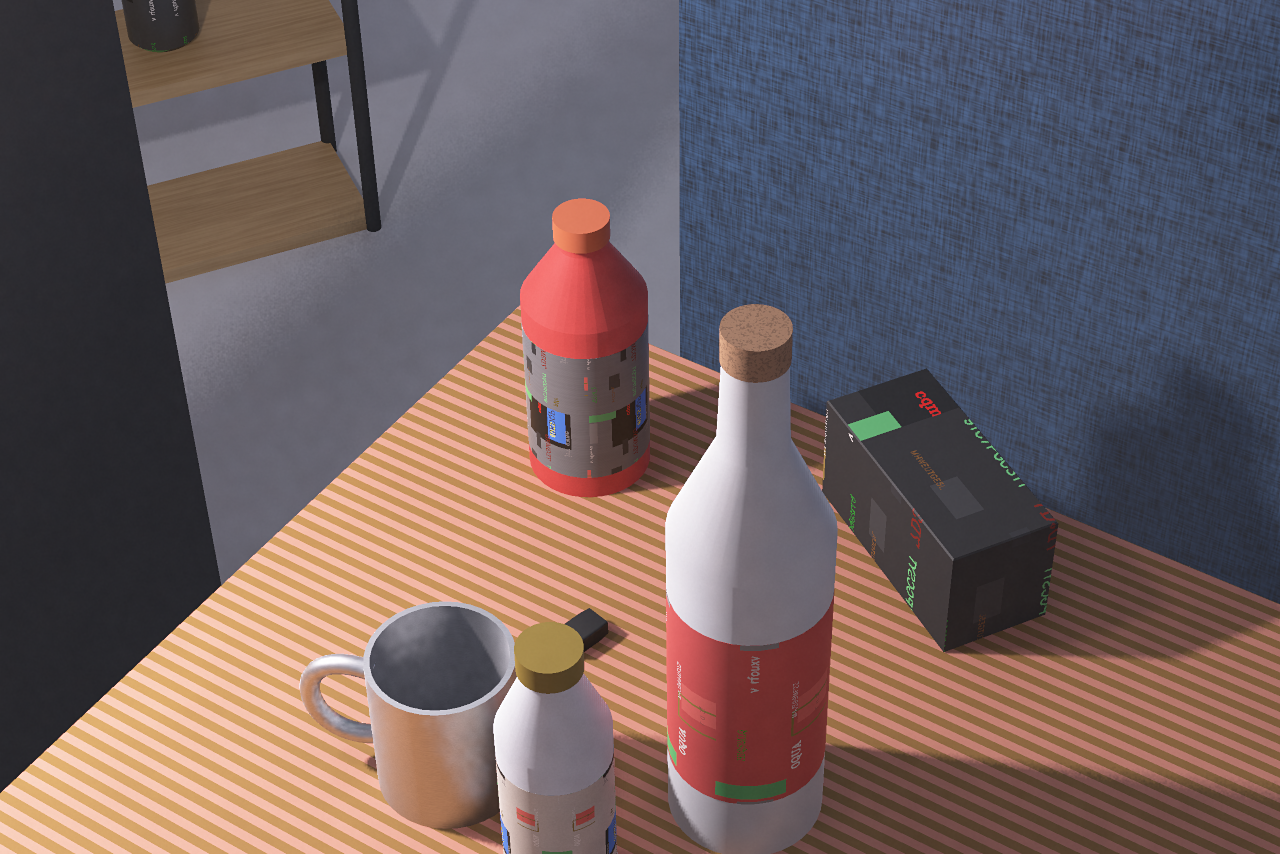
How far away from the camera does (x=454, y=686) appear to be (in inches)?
48.38

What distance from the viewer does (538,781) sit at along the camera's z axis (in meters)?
1.076

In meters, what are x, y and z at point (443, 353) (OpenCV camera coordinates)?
(-0.203, -0.076, 2.532)

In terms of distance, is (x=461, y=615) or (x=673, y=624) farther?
(x=461, y=615)

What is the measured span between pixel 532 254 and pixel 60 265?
105.8 centimetres

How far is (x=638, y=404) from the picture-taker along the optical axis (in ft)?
4.388

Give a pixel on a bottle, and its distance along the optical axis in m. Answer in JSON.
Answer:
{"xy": [749, 611], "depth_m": 1.064}

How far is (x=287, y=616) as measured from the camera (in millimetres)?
1301

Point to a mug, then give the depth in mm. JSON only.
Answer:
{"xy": [428, 674], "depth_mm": 1220}

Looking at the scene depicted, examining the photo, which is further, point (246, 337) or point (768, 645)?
point (246, 337)

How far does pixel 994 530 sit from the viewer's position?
1243 millimetres

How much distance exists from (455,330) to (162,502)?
76.1 centimetres

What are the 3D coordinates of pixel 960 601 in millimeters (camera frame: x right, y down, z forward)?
(164, 89, 1253)

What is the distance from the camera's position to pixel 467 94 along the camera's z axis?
2.874m

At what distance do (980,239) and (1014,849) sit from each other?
0.467 m

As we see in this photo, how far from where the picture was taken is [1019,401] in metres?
1.583

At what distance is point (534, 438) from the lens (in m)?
1.358

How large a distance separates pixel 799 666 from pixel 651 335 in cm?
146.6

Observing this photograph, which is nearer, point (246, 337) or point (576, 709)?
point (576, 709)
